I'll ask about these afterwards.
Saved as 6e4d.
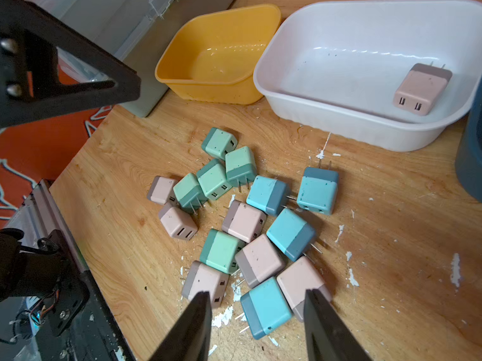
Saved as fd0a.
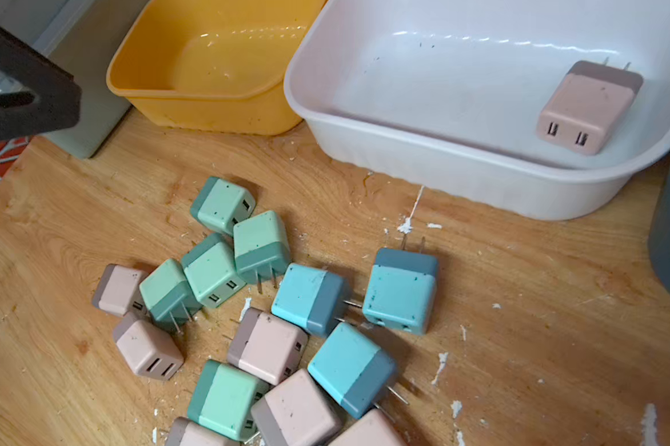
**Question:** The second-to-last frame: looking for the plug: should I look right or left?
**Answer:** right

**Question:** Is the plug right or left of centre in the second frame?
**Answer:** right

